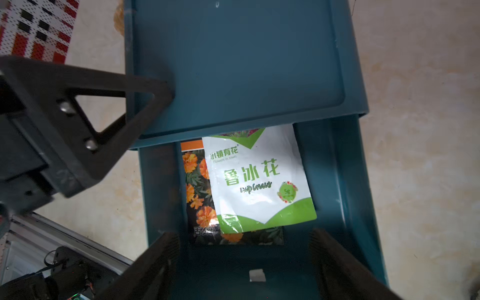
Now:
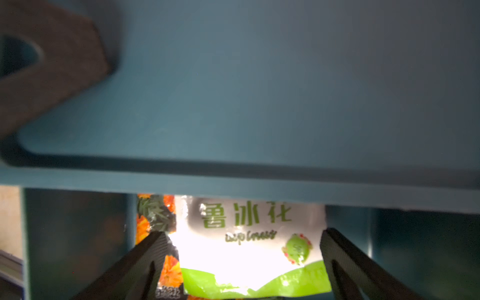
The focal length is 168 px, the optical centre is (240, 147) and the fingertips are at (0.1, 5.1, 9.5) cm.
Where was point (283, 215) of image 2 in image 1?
[274, 170]
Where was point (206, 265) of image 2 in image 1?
[231, 210]
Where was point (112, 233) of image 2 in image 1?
[172, 197]
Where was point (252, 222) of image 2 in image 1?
[254, 177]
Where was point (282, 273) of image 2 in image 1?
[280, 209]
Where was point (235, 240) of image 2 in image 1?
[246, 191]
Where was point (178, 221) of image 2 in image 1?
[211, 183]
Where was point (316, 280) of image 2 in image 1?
[304, 211]
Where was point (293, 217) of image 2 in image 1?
[281, 171]
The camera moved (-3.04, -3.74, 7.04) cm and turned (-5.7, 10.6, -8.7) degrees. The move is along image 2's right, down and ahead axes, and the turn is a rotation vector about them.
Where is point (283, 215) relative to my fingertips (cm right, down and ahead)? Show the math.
In image 1: (274, 170)
Lens distortion: small
With the camera's turn undone = (274, 170) rotated by (5.7, -10.6, 8.7) degrees = (240, 155)
Shift in y = 155 - 215 = -60 px
Pixels from centre = 155 - 147 = 8 px
Depth = (focal length · move down - pixels from centre · move ahead) / shift = (168 · (-3.74) - 8 · 7.04) / (-60) = (-628.32 - 56.32) / (-60) = -684.64 / (-60) = 11.4 cm
Right of the camera ≈ 2.9 cm
Down from the camera ≈ 4.3 cm
From the fingertips = (right, down, depth) - fingertips = (2.9, 4.3, 11.4) - (0.1, 5.1, 9.5) = (2.8, -0.8, 1.9) cm
Between the fingers? no
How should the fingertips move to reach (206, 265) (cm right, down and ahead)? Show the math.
In image 1: (231, 210)
Lens distortion: small
With the camera's turn undone = (231, 210) rotated by (5.7, -10.6, 8.7) degrees = (192, 189)
Shift in y = 189 - 265 = -76 px
Pixels from centre = 189 - 147 = 42 px
Depth = (focal length · move down - pixels from centre · move ahead) / shift = (168 · (-3.74) - 42 · 7.04) / (-76) = (-628.32 - 295.68) / (-76) = -924 / (-76) = 12.2 cm
Right of the camera ≈ -2.5 cm
Down from the camera ≈ 8.0 cm
From the fingertips = (right, down, depth) - fingertips = (-2.5, 8.0, 12.2) - (0.1, 5.1, 9.5) = (-2.6, 2.9, 2.7) cm
Between the fingers? no
